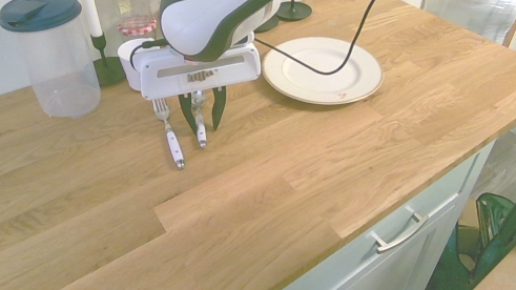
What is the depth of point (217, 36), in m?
0.459
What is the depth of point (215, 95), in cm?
70.6
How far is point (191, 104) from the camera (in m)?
0.702
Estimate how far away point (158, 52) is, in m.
0.639
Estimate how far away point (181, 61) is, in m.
0.644
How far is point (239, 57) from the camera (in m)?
0.674
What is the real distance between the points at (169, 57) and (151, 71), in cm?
3.6
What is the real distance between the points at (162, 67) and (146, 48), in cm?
3.8
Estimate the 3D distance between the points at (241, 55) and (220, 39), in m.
0.210
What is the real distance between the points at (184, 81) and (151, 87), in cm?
5.2
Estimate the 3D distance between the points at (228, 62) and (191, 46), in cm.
20.1
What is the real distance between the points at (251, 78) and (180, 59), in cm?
12.9
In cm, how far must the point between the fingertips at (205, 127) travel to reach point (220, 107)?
5.5
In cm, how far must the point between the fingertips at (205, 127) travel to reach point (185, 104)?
7.5
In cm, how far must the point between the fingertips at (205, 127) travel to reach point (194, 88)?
10.2
